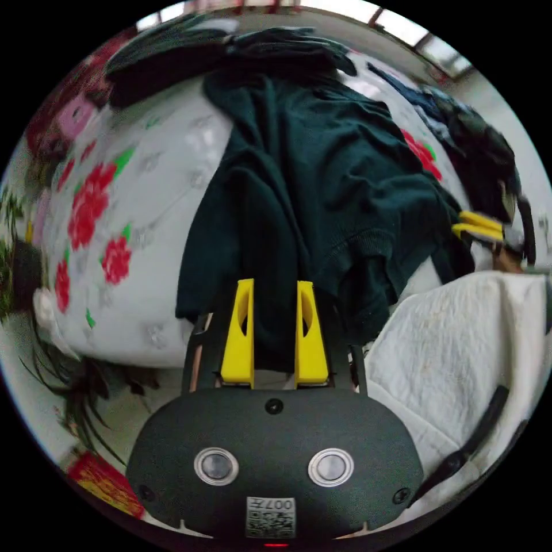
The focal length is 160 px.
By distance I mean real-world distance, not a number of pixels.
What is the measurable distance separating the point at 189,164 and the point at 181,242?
0.15 m

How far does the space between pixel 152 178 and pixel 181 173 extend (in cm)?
6.7

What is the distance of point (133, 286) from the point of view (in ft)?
0.65

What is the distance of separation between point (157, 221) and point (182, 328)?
17.3 cm

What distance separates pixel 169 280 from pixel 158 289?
23mm

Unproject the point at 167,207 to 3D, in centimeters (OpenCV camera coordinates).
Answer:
(-18.0, -11.9, 21.0)

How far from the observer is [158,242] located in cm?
20.5

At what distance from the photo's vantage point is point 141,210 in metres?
0.21

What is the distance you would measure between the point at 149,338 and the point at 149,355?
1.26 inches

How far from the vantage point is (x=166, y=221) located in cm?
20.8

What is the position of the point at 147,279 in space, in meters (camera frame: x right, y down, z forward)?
(-0.201, -0.002, 0.200)

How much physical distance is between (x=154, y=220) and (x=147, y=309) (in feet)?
0.46

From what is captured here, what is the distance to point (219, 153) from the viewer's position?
0.720 ft

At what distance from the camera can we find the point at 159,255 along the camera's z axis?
0.670 feet

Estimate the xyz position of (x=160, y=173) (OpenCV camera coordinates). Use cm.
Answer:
(-21.5, -19.4, 20.8)

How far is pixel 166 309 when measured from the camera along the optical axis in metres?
0.20

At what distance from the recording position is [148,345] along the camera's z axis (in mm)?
197

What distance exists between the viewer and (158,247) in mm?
205
